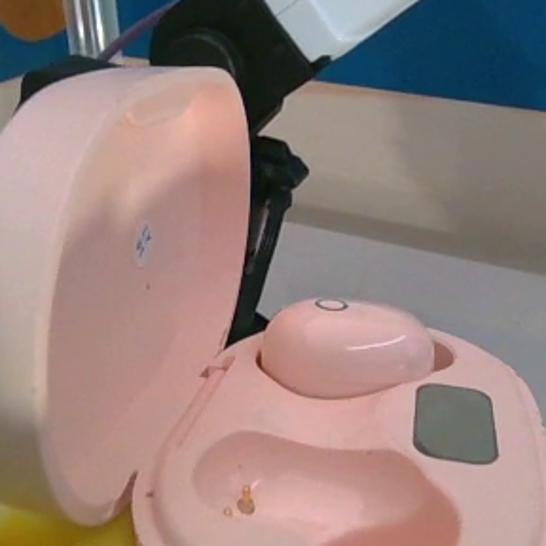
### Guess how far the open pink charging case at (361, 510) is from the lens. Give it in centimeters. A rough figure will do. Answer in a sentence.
The open pink charging case at (361, 510) lies at roughly 8 centimeters from the camera.

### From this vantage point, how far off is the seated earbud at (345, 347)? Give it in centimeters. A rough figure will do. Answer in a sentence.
The seated earbud at (345, 347) appears at a camera distance of 9 centimeters.

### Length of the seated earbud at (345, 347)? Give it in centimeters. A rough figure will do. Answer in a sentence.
The real-world length of the seated earbud at (345, 347) comes to approximately 2 centimeters.

